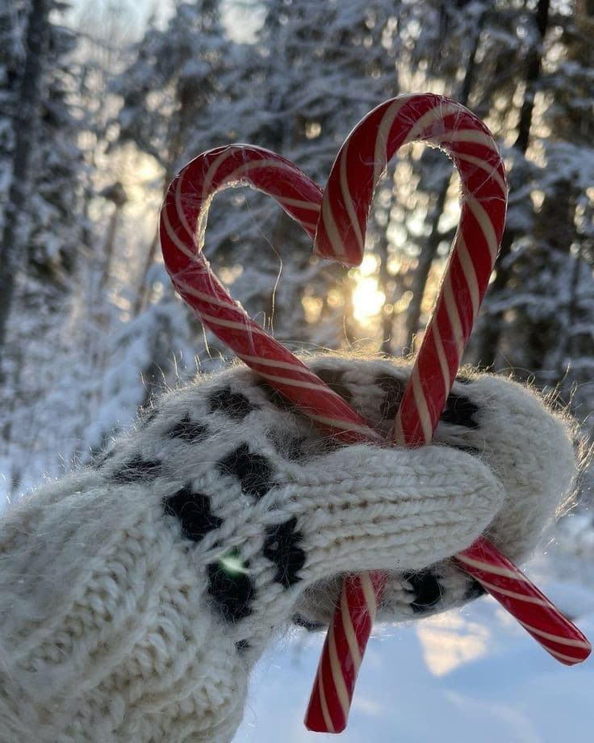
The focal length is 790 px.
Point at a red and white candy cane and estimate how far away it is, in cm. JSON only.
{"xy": [217, 297], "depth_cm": 18.2}
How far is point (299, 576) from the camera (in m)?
0.168
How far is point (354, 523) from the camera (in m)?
0.171
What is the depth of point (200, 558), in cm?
16.3
